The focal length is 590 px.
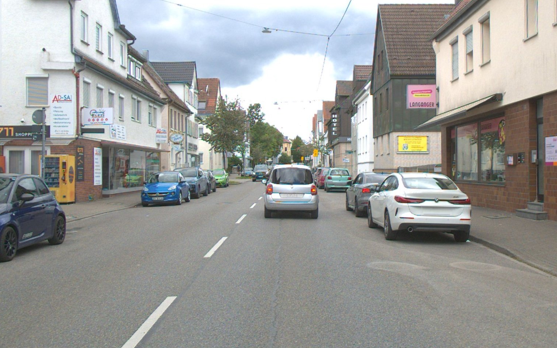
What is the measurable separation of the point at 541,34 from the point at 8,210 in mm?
13090

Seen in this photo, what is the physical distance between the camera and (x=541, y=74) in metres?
15.1

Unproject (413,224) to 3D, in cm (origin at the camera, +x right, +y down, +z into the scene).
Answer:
(278, 99, 1208)

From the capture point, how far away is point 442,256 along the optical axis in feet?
34.3

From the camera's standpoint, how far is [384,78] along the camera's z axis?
130 ft

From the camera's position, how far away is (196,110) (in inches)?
2359

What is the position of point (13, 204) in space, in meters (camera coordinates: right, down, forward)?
(-4.79, 0.53, 10.91)

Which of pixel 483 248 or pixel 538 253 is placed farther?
pixel 483 248

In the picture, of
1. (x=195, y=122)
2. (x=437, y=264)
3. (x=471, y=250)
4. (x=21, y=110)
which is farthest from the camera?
(x=195, y=122)

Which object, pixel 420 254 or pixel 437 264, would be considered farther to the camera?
pixel 420 254

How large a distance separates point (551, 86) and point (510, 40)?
3177mm

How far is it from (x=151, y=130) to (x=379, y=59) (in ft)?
55.1

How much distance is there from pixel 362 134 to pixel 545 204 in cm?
3829

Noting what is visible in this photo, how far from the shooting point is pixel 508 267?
9.41 meters

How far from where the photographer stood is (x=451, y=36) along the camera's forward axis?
23.5 metres

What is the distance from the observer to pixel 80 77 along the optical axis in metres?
26.1

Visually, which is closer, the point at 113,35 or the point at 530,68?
the point at 530,68

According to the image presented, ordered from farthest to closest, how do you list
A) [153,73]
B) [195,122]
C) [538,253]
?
[195,122] → [153,73] → [538,253]

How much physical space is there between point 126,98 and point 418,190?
24793 millimetres

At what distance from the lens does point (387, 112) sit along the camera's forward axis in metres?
39.2

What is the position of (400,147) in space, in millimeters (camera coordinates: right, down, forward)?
(7710, -1607, 37200)

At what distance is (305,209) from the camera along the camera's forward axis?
1718 cm

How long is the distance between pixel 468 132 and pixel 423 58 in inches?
661
